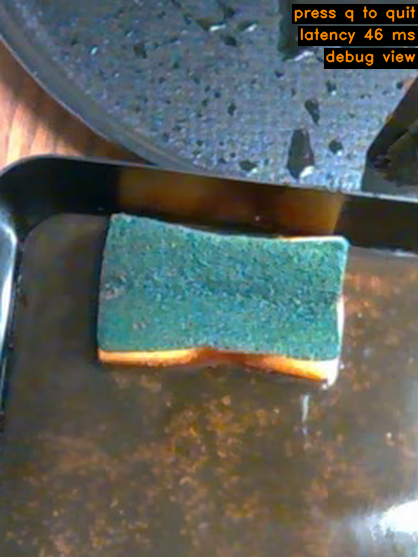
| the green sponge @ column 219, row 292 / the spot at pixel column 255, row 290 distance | 1.3 cm |
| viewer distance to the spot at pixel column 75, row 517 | 20.6 cm |
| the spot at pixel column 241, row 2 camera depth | 26.7 cm |
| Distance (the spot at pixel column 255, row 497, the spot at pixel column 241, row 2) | 21.1 cm |
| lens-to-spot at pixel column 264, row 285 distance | 20.6 cm |
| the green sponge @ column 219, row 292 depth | 20.5 cm |
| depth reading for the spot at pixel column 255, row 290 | 20.6 cm |
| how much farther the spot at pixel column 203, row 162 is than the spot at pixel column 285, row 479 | 3.3 cm |
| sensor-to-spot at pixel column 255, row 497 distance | 21.2 cm |
